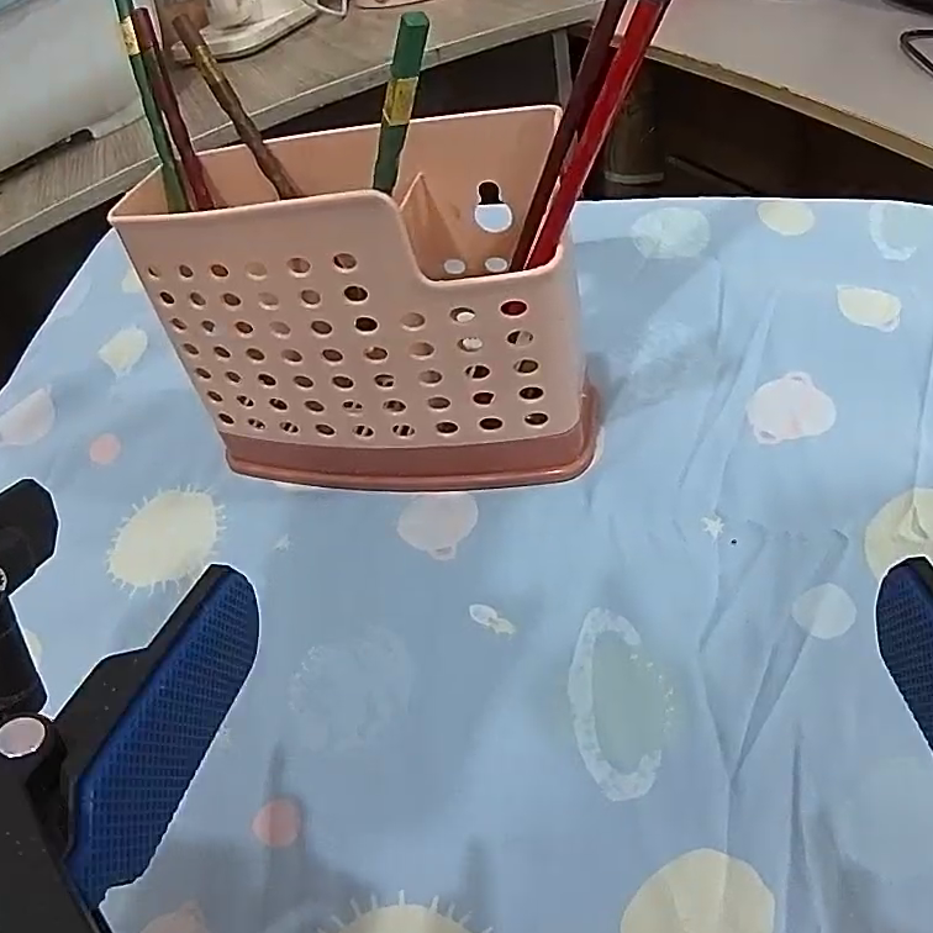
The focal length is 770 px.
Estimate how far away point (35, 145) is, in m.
0.591
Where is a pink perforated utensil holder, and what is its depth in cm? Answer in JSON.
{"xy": [360, 341], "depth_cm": 29.2}
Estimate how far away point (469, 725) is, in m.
0.251
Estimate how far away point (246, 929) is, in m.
0.190
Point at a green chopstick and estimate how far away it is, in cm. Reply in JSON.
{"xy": [409, 52], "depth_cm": 20.1}
